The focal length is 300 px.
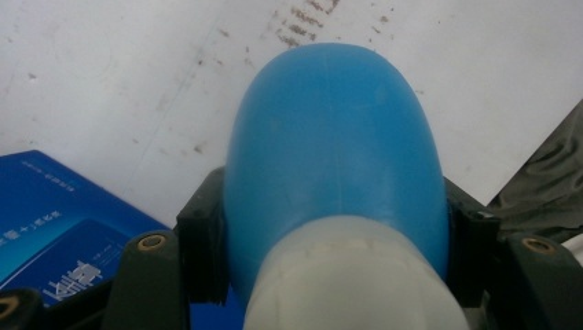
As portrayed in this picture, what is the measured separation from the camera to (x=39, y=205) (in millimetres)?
222

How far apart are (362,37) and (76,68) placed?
0.813 feet

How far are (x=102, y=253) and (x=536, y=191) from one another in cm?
45.7

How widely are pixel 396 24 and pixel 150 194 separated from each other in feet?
0.880

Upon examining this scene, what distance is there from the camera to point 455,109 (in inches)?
10.32

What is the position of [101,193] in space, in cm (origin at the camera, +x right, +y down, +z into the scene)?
(-17.8, 2.6, 27.6)

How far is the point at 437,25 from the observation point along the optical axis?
245mm

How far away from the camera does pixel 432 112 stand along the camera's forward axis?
26.3cm

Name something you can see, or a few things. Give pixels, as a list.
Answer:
- white collar (344, 282)

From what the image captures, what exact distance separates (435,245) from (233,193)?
55mm

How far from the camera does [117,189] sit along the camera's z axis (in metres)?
0.284

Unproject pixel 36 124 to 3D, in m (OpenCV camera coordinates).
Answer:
(-0.233, -0.037, 0.270)

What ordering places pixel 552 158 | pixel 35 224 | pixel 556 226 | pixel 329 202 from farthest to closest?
1. pixel 556 226
2. pixel 552 158
3. pixel 35 224
4. pixel 329 202

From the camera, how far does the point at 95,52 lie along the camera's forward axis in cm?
25.5

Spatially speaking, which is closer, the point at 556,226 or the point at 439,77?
the point at 439,77

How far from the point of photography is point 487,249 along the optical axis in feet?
0.246

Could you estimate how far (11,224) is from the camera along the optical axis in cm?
19.6

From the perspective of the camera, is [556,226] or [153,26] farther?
[556,226]
